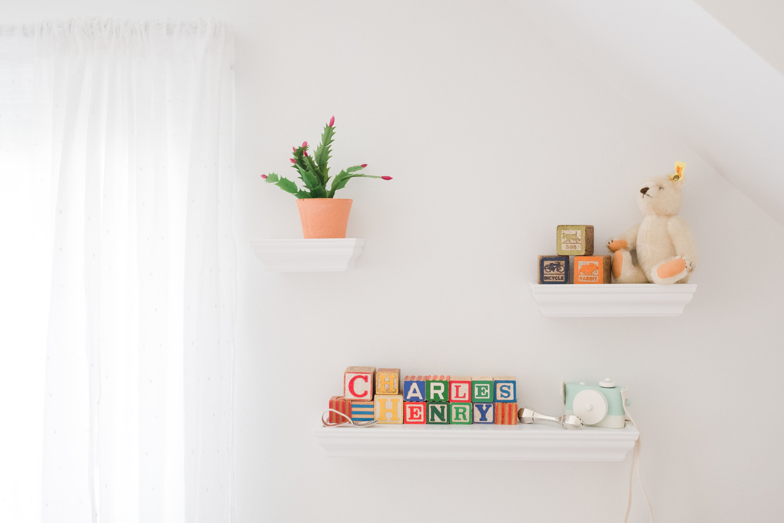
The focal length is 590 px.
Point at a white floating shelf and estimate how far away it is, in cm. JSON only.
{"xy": [477, 443], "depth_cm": 108.5}
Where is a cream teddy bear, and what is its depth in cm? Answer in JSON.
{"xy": [657, 236], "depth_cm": 107.8}
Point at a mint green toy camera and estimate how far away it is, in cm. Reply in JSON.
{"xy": [596, 402], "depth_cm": 109.2}
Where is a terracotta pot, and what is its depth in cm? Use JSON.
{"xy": [324, 216], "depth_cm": 109.7}
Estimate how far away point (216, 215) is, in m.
1.146
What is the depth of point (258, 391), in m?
1.200
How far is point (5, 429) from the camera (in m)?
1.166
